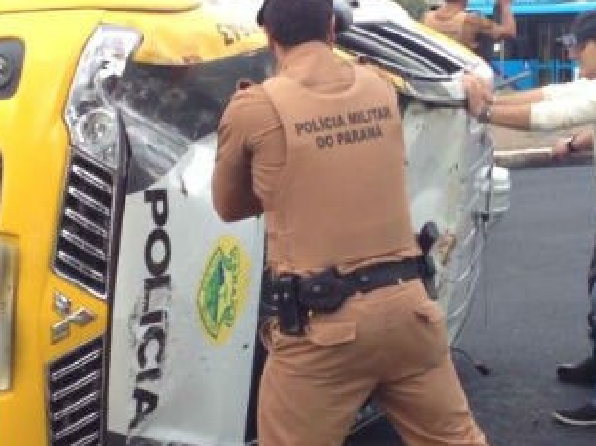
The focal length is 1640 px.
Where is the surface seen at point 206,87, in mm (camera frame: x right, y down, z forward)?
(-277, -409, 4950)

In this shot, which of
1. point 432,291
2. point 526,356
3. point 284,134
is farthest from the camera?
point 526,356

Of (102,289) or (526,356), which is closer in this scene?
(102,289)

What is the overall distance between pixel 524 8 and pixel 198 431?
31350mm

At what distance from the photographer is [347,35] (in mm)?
5909

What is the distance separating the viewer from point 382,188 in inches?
168

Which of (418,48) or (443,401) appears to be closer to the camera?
(443,401)

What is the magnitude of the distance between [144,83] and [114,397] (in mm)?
904

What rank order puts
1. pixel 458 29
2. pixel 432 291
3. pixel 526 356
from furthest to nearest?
pixel 458 29 > pixel 526 356 > pixel 432 291

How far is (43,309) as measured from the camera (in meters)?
4.47

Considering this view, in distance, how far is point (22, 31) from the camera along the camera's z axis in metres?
4.54

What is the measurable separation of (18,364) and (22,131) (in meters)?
0.64

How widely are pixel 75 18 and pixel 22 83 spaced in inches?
10.8

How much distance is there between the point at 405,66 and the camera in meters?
6.12

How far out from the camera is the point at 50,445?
4573 millimetres

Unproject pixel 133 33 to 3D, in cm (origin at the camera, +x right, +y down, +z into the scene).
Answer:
(-47, -54, 469)

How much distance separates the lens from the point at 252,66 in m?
5.15

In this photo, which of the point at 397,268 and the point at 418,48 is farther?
the point at 418,48

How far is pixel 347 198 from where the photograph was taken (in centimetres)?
420

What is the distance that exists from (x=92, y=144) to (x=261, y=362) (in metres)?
1.16

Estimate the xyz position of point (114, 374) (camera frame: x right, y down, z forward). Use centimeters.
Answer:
(-52, 43, 464)

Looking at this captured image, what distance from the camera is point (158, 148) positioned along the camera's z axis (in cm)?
475

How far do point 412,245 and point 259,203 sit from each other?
43 centimetres
